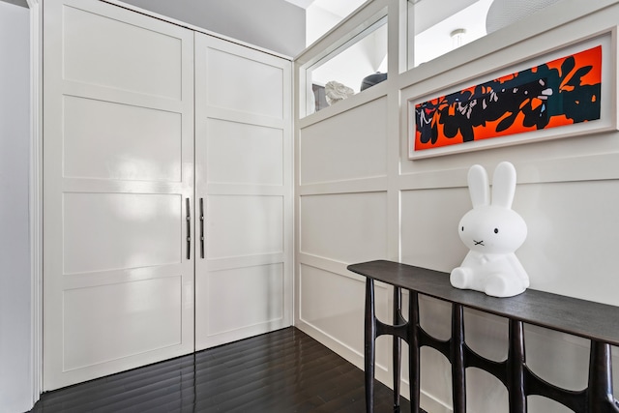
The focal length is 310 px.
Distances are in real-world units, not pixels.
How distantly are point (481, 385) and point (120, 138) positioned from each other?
98.0 inches

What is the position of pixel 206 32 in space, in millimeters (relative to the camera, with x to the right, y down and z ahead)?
(-778, -1315, 2316)

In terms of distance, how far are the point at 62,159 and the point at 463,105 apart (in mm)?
2276

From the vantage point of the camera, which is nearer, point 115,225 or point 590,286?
point 590,286

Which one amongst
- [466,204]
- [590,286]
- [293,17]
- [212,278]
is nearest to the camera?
[590,286]

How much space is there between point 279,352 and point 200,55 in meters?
2.30

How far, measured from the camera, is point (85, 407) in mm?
1691

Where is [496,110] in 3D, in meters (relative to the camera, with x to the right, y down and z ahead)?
(0.80, -0.41, 1.30)

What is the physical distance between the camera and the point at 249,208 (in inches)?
100

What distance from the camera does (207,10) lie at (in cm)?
256

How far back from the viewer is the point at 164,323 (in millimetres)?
2193

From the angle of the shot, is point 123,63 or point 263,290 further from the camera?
point 263,290

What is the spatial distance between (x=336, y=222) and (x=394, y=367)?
1.00 meters

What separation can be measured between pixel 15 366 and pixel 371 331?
1895 mm

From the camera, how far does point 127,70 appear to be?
206 centimetres

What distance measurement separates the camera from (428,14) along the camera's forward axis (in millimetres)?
1722

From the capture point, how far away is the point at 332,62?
2.47 metres

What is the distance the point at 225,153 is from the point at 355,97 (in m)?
1.09

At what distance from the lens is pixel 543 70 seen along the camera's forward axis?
1.16 metres

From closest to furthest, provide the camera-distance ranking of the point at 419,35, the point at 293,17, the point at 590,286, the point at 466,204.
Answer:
the point at 590,286
the point at 466,204
the point at 419,35
the point at 293,17

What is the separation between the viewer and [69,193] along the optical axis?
189cm

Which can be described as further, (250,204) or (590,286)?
(250,204)

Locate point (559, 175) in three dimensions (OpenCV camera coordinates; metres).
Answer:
(0.93, -0.12, 1.14)
